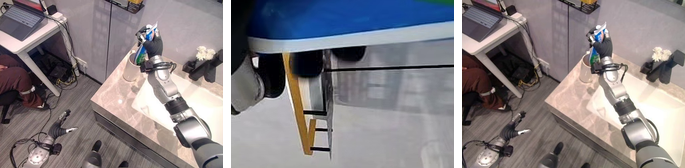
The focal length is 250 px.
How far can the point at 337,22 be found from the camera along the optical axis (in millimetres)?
87

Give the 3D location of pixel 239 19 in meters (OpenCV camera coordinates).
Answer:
(-0.033, -0.021, 0.077)

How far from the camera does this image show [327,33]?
0.09 meters

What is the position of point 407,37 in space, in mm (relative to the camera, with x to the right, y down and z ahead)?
(20, -15, 88)

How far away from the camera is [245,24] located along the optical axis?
0.08 m

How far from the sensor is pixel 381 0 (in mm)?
85

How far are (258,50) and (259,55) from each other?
0.02 m

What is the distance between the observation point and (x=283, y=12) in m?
0.09

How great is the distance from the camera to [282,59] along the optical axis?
0.483 feet

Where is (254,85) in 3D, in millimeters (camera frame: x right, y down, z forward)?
(-39, 1, 109)

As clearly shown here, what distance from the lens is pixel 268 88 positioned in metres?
0.14

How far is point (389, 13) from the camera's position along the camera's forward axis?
84 mm

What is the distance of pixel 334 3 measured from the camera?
8.8cm

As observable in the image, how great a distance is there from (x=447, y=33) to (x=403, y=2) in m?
0.02
